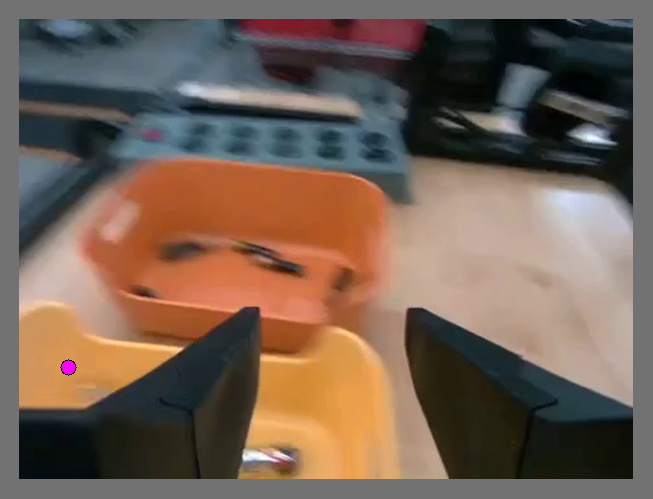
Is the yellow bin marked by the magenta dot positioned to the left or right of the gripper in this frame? Easy: left.
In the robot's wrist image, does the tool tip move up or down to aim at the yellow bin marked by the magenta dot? Head down to aim at the yellow bin marked by the magenta dot.
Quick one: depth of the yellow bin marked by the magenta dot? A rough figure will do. Roughly 10 inches.
